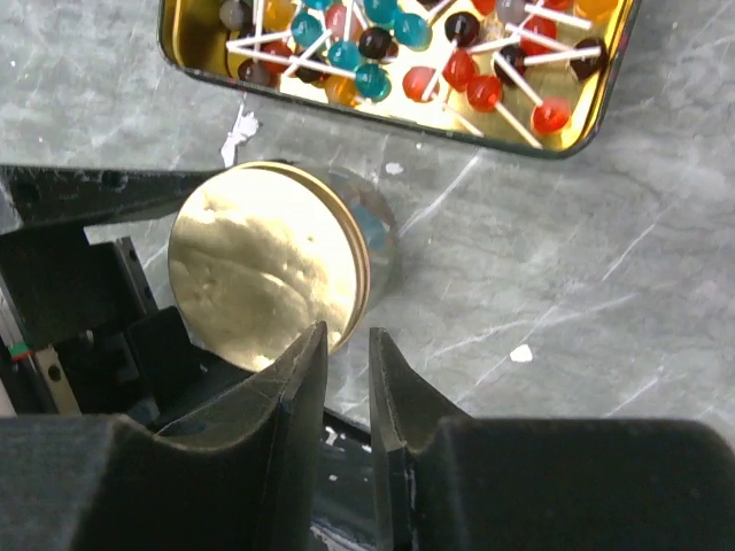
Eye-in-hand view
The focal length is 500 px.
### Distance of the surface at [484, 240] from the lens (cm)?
23.0

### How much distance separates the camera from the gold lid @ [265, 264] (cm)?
19.0

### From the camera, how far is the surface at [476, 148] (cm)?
22.2

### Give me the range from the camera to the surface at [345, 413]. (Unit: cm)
27.3

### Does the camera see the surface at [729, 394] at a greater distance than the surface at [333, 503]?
No

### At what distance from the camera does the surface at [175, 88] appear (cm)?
25.8

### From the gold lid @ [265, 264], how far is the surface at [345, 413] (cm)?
11.8

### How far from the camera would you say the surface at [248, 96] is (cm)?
24.8

